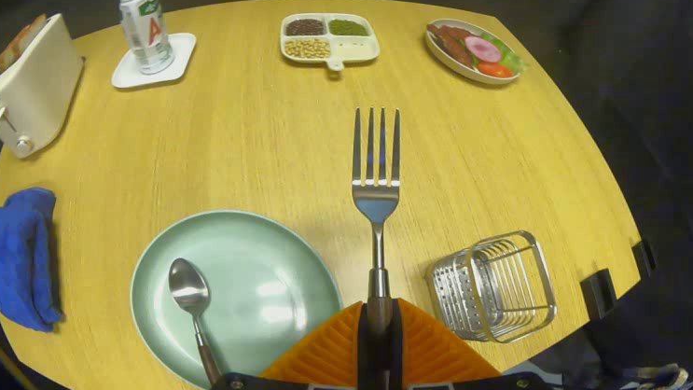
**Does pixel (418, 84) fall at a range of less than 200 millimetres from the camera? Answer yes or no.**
No.

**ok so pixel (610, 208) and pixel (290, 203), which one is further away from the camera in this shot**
Pixel (610, 208).

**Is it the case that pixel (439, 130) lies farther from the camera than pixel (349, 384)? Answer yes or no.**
Yes.

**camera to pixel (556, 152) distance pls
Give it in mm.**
411 millimetres.

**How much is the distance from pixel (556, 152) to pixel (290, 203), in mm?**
431 millimetres.

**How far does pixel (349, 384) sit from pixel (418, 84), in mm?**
457 millimetres.

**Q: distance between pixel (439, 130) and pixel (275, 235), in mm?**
272 millimetres.

